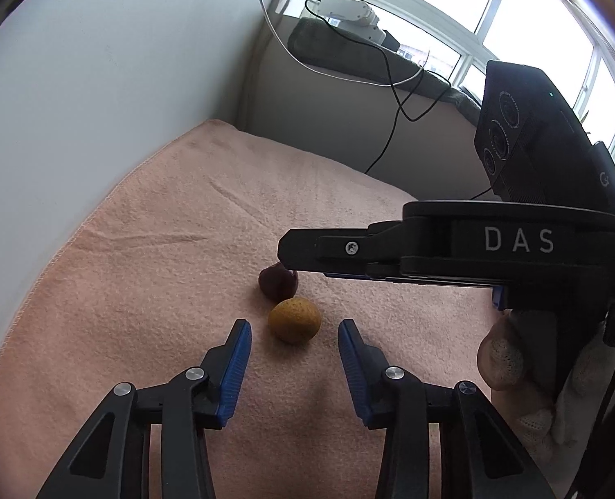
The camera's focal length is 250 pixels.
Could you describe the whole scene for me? Two small round objects, one brownish-orange and one dark, sit close together on a pinkish cloth-like surface. Black gripper fingers reach in from the bottom, and a black robot arm with the letters DAS on it extends from the right. Behind them are pale walls, some loose cables and a bright window.
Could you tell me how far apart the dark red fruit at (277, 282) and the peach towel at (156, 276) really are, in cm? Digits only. 7.1
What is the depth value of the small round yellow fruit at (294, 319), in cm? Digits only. 12.2
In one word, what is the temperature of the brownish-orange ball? Unknown
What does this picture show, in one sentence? It shows black robotic equipment around two small round objects on a pinkish, fabric-covered surface near a window.
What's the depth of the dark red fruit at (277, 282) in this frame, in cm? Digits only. 14.0
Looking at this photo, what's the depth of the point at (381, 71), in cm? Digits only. 32.5
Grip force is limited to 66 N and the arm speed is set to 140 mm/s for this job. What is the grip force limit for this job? The grip force limit is 66 N.
